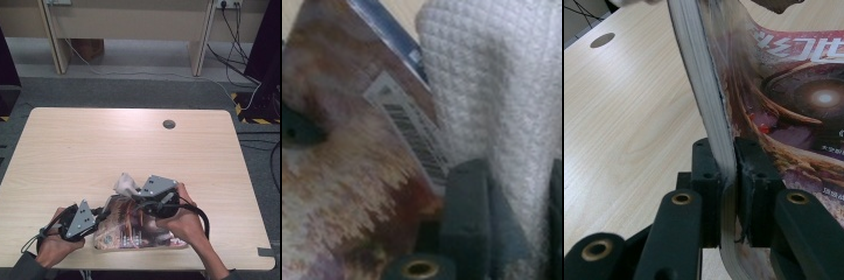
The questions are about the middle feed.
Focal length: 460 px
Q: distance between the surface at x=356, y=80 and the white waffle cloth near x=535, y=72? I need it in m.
0.064 m
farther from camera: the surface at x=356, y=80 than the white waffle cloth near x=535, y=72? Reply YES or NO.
YES
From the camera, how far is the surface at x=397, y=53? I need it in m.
The camera is 0.100 m from the surface at x=397, y=53.
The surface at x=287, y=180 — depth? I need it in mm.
Around 198 mm.
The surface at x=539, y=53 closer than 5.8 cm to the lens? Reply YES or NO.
NO
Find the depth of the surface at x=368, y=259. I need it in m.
Approximately 0.192 m.
